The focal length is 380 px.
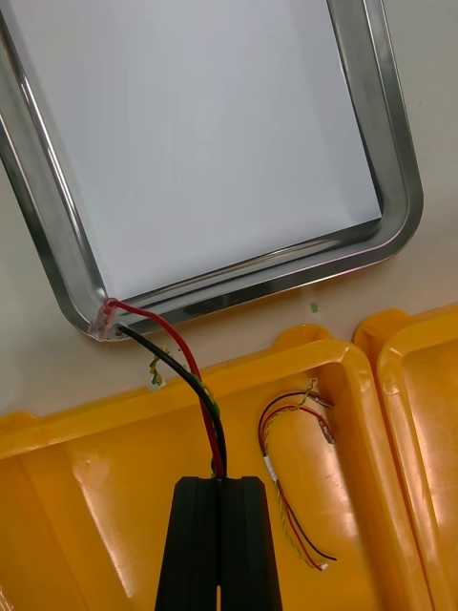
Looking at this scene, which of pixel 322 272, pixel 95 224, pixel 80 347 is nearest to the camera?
pixel 322 272

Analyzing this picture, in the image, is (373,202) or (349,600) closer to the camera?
(373,202)

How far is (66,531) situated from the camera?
1.092 feet

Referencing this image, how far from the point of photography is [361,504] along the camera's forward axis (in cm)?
31.3

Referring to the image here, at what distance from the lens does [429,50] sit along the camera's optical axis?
0.256 m

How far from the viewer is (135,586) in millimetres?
343

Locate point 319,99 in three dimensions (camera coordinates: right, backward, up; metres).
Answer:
(0.068, -0.259, 0.143)

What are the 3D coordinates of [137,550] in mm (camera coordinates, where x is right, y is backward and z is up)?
(-74, -335, -220)

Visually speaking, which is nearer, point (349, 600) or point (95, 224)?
point (95, 224)

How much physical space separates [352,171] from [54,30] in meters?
0.228

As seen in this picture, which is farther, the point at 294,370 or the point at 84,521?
the point at 84,521

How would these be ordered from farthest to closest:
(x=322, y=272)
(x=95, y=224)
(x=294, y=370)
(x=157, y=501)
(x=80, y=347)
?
1. (x=157, y=501)
2. (x=80, y=347)
3. (x=95, y=224)
4. (x=322, y=272)
5. (x=294, y=370)

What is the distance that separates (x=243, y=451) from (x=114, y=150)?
0.837 feet

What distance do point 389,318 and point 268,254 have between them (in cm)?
10.3

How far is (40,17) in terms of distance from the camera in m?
0.254

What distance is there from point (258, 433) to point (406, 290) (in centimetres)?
16.4

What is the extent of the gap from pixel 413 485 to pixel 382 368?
0.088 meters

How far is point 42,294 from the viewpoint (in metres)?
0.295

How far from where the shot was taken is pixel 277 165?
26.9 centimetres

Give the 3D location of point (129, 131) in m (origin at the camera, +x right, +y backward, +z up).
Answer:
(-0.065, -0.267, 0.124)

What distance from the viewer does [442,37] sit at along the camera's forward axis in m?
0.255

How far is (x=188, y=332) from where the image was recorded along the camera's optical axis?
29.9 cm

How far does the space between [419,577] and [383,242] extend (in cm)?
23.3
